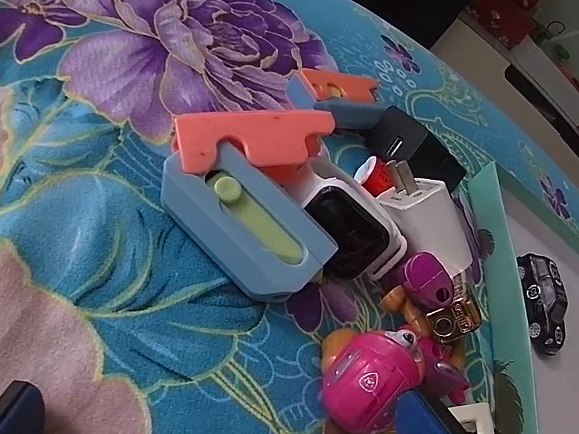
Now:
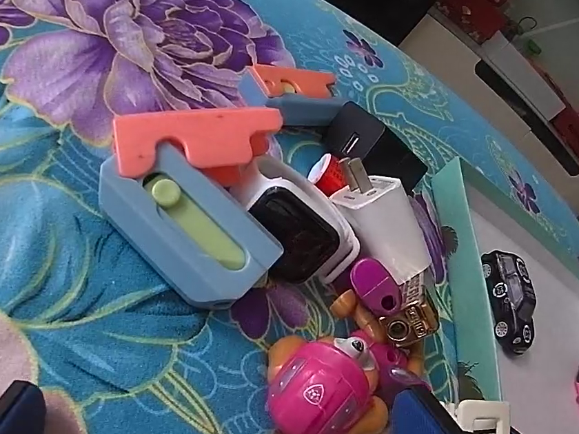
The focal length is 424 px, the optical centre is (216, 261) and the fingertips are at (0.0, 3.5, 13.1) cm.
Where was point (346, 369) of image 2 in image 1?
[399, 358]
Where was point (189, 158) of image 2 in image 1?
[249, 156]
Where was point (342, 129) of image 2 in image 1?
[386, 133]
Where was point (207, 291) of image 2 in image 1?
[266, 283]
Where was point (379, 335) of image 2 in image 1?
[425, 330]
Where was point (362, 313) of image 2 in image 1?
[411, 308]
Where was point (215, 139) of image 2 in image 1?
[272, 139]
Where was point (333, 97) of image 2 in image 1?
[376, 101]
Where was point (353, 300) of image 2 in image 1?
[403, 295]
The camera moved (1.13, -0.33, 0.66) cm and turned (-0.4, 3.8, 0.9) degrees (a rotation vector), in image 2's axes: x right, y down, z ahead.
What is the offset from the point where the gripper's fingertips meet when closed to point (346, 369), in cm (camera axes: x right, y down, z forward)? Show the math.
In image 1: (399, 358)
Lens distortion: too large to triangulate
Depth by eye ~ 12.3 cm
Right of the camera ~ 4.0 cm
Down from the camera ~ 3.3 cm
Offset = (right, down, depth) - fingertips = (4.0, 3.3, 12.3) - (0.0, 3.5, 13.1) = (4.0, -0.2, -0.8) cm
Would closing now pinch that exact spot? maybe
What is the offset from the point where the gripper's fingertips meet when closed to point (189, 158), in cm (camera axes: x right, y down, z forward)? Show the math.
In image 1: (249, 156)
Lens distortion: small
With the camera's turn undone = (249, 156) rotated by (0.4, -3.8, -0.9) degrees = (219, 153)
Parallax in x = 219 - 189 = 30 px
Pixels from centre = 219 - 216 = 3 px
Depth = (focal length * move right - pixels from centre * move ahead) / parallax = (424 * 1.13 - 3 * 0.66) / 30 = (479.12 - 1.98) / 30 = 477.14 / 30 = 15.9 cm
Right of the camera = (x - centre x) * depth / focal length = (189 - 216) * 15.9 / 424 = -1.0 cm
Down from the camera = (y - centre y) * depth / focal length = (158 - 261) * 15.9 / 424 = -3.9 cm
Offset = (right, down, depth) - fingertips = (-1.0, -3.9, 15.9) - (0.0, 3.5, 13.1) = (-1.0, -7.4, 2.8) cm
Would closing now pinch that exact spot? no
